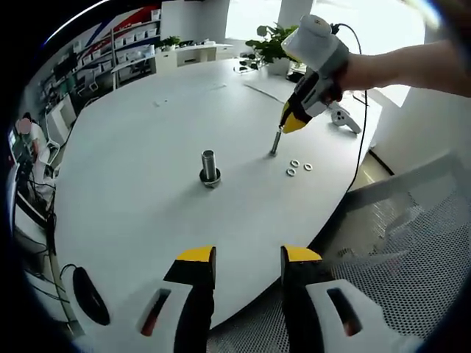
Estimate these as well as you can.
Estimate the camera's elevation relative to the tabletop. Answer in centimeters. 22.7 cm
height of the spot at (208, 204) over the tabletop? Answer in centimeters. 0.0 cm
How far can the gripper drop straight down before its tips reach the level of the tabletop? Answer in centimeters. 9.8 cm
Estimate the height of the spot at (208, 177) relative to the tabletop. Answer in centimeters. 2.4 cm
